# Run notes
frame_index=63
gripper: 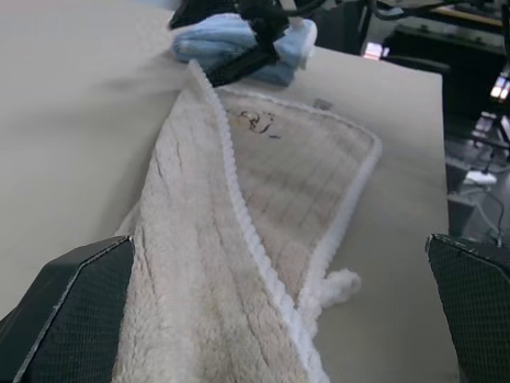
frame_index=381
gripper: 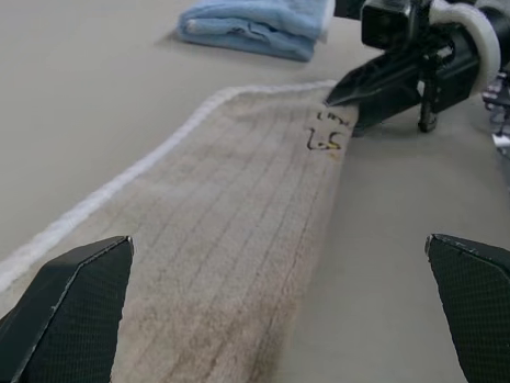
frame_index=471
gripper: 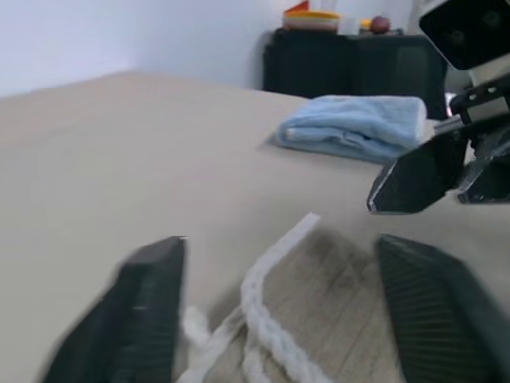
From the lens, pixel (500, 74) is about 222 mm away.
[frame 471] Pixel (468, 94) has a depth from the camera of 222 mm.
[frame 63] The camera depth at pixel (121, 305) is 90 mm.
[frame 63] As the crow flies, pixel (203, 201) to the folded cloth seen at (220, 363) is 105 mm.
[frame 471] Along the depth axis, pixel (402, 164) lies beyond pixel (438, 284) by 134 mm.
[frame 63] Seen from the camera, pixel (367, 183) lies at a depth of 318 mm.
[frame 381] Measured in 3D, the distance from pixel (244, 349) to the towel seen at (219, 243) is 56 mm.
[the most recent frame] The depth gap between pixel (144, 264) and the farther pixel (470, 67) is 149 mm.
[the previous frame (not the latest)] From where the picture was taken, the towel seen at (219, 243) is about 189 mm away.
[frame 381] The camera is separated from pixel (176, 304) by 156 mm.
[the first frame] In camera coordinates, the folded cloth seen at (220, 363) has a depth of 159 mm.
